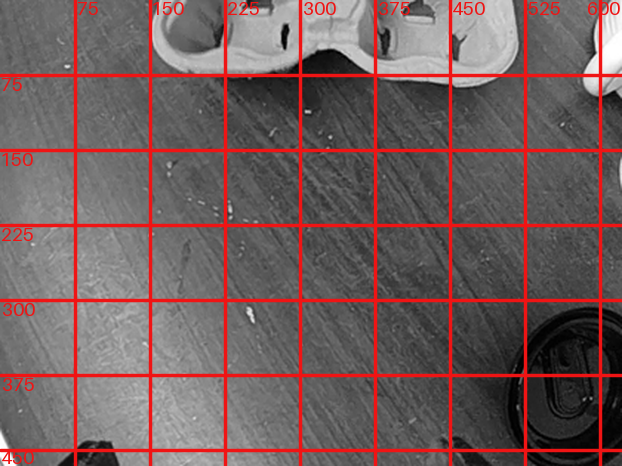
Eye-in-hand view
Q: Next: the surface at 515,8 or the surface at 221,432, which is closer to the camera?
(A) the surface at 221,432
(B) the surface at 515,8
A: (A)
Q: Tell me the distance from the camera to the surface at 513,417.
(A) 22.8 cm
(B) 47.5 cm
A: (A)
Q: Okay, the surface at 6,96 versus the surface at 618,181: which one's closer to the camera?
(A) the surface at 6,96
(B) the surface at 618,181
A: (B)
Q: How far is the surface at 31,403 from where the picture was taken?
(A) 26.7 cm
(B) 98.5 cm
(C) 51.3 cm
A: (A)
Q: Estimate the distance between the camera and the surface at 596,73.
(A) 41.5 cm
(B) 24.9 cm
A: (B)
